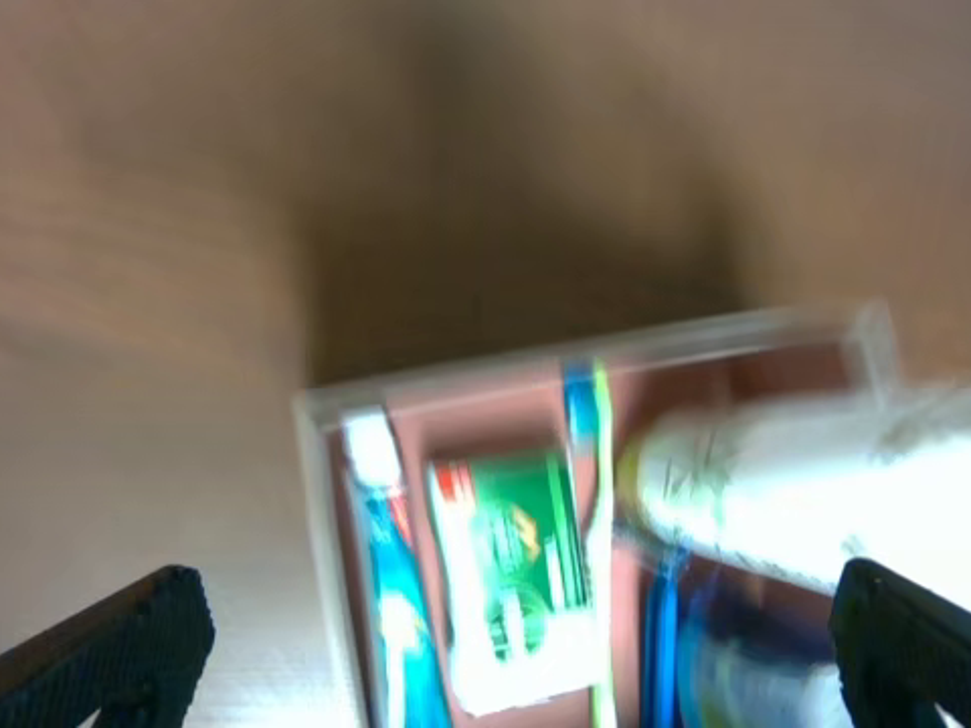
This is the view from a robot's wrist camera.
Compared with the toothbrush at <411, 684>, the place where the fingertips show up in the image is higher.
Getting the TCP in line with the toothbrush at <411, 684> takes 37 mm left and 160 mm down.
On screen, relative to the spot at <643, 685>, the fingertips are higher.
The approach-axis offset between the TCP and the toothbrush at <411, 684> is 110 mm.
